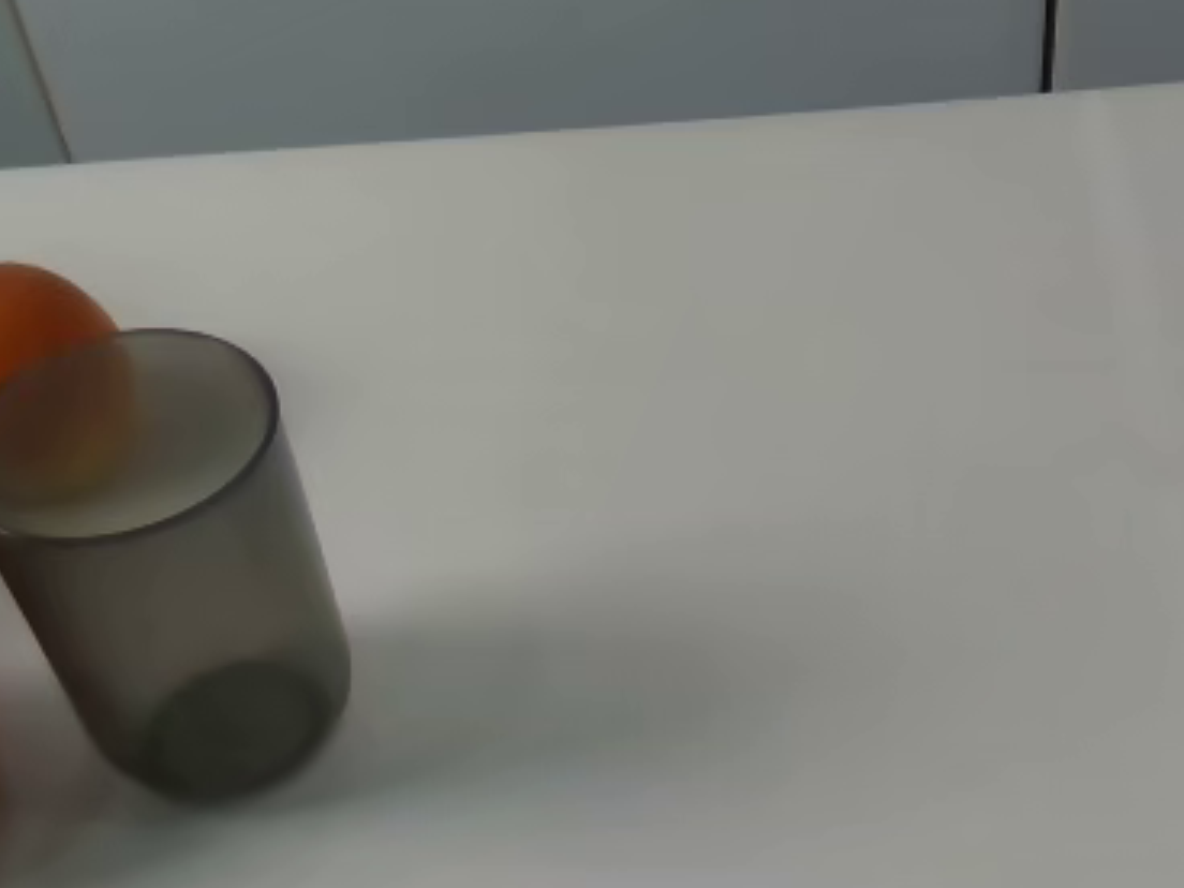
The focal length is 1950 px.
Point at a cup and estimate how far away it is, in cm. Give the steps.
Location: (130, 490)
Opposite edges: (67, 353), (295, 767)
Apparent size = sqrt((295 - 67)^2 + (767 - 353)^2) = 473 px
Real size: about 10.9 cm
Depth = focal length * real size / apparent size = 1950 * 10.9 / 473 = 44.9 cm
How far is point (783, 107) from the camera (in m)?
0.82
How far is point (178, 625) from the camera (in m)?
0.43
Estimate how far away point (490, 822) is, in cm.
47.1
